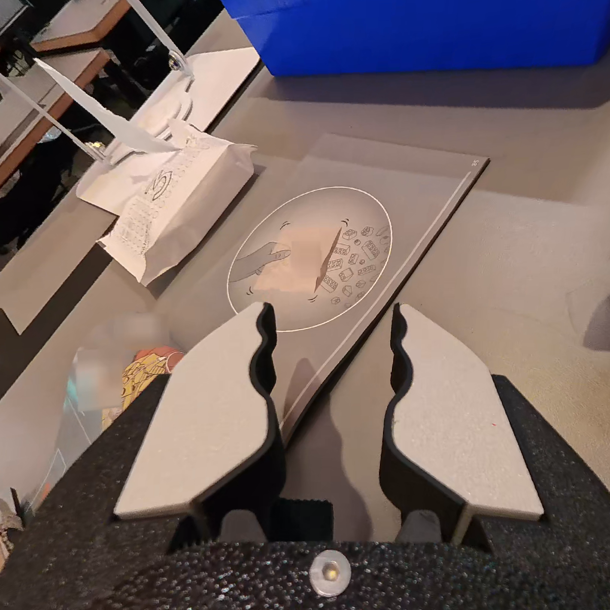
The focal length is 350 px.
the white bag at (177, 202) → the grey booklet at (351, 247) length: 135 mm
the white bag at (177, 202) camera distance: 262 mm
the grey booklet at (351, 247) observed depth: 202 mm
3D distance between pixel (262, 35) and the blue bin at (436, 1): 159 mm
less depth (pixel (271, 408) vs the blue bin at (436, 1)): Pixel (271, 408)
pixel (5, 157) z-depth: 1273 mm
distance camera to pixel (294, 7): 269 mm
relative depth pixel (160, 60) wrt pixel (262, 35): 1489 mm
